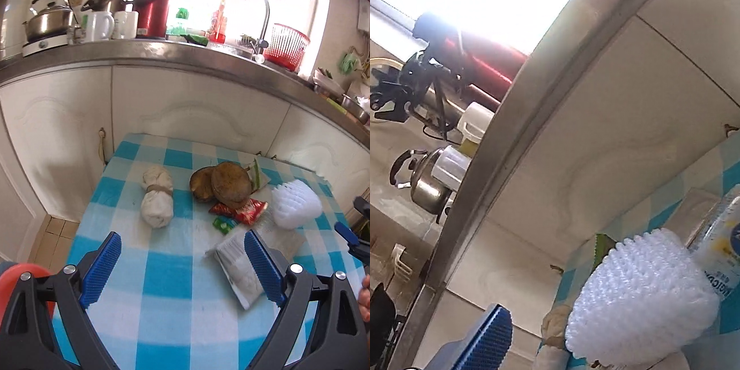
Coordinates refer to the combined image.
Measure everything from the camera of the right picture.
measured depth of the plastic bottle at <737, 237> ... 178 mm
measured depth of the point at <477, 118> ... 721 mm
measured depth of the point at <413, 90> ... 925 mm
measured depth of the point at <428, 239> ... 1187 mm
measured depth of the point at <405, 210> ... 1199 mm
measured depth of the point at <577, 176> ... 441 mm
